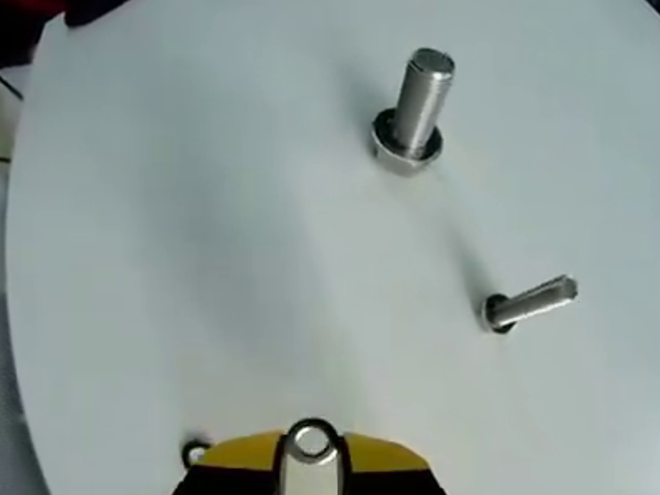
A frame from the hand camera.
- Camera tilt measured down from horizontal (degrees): 70 degrees
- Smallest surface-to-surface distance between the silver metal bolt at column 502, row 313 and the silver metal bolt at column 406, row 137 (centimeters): 7 centimeters
